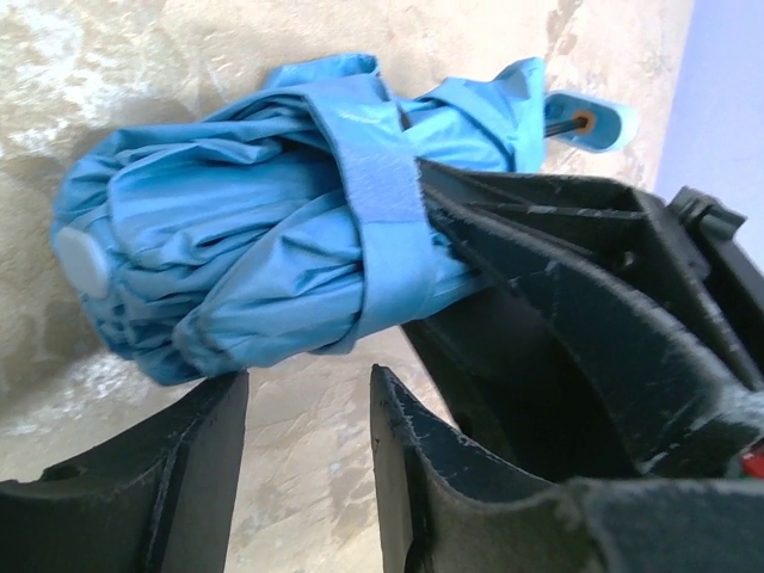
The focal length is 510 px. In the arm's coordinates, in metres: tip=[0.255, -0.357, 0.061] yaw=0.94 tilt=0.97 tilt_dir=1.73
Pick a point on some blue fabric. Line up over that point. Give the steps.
Blue fabric: pixel (248, 209)
Spot straight below the gripper: (212, 337)
Error right in the picture ≈ -0.024 m (measured parallel to the ground, though from here the point appears right of the landing spot)
Error up in the picture ≈ 0.048 m
Picture right, in the arm's axes = (cos(yaw), sin(yaw)) = (cos(0.94), sin(0.94)) = (0.590, 0.808)
Picture up, in the arm's axes = (-sin(yaw), cos(yaw)) = (-0.808, 0.590)
Move = error right × picture right + error up × picture up = -0.024 × (0.590, 0.808) + 0.048 × (-0.808, 0.590) = (-0.053, 0.009) m
Target = tip + move = (0.255, -0.357) + (-0.053, 0.009) = (0.202, -0.348) m
Distance to move = √((-0.053)² + 0.009²) = 0.054 m
Already lined up (within 0.02 m)? 0.054 ≥ 0.02, so no
